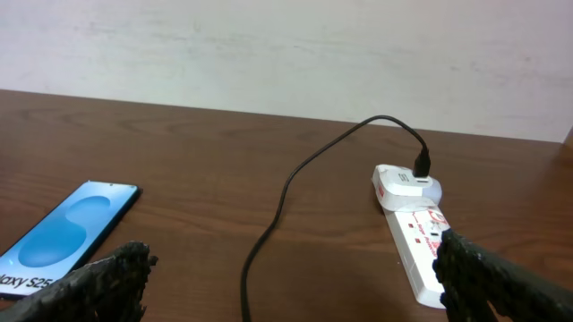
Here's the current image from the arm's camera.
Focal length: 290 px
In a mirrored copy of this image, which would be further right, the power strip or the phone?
the phone
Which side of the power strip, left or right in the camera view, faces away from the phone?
right
